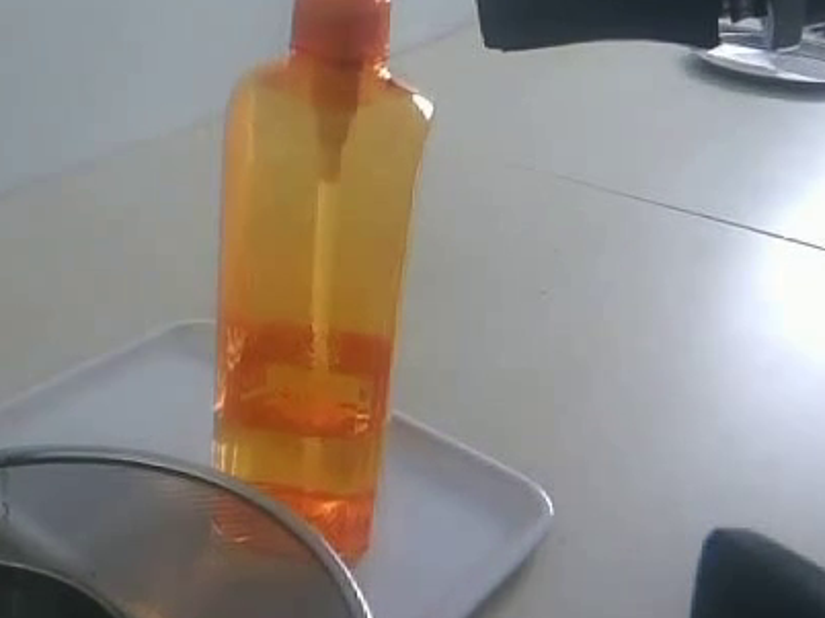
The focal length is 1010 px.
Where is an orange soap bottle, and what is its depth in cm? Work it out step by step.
Pixel: (327, 134)
Opposite edges: (221, 215), (406, 242)
Size in pixels = √((406 - 221)² + (242 - 215)²) = 187 px
Real size ≈ 6.9 cm
Depth = focal length · real size / size in pixels = 1010 · 6.9 / 187 = 37.3 cm
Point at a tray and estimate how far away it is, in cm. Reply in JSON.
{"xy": [458, 520], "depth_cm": 47.1}
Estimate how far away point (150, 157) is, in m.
0.853
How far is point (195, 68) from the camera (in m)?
0.882
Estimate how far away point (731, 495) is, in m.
0.492
